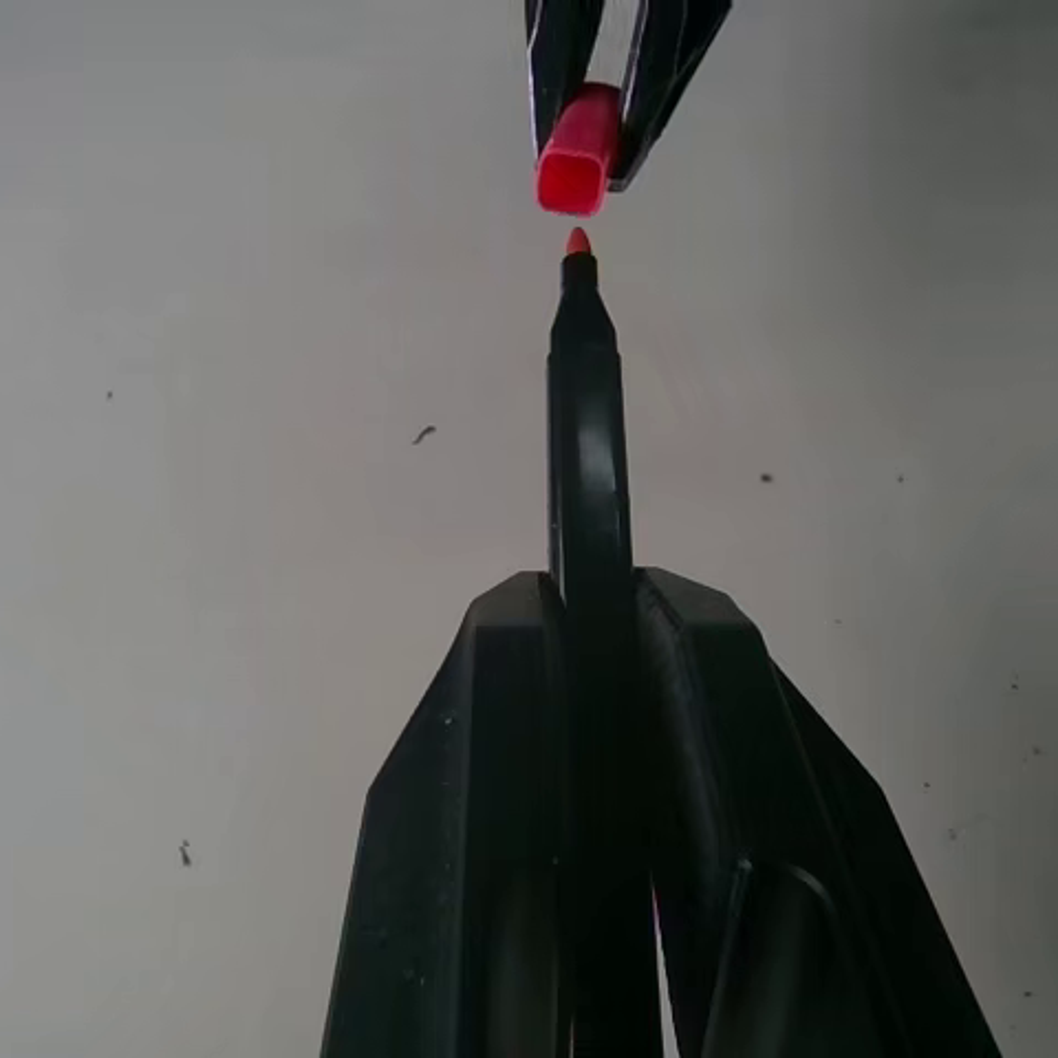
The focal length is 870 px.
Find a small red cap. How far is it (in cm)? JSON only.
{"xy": [574, 170], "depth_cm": 12.1}
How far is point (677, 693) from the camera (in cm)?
7.2
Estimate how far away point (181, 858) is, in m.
0.144
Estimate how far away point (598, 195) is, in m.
0.128
